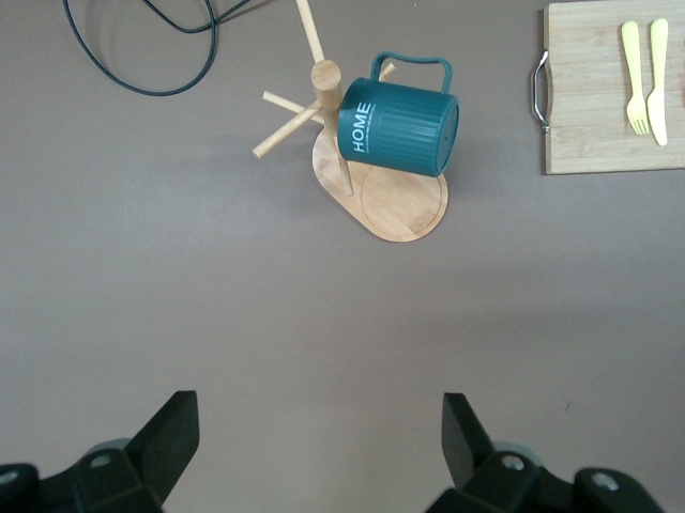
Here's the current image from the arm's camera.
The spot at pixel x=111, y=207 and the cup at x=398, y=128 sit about 489 mm from each other.
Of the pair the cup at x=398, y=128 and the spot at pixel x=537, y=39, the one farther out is the spot at pixel x=537, y=39.
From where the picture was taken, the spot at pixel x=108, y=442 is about 663 mm away.
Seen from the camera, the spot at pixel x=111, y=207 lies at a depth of 635 mm.
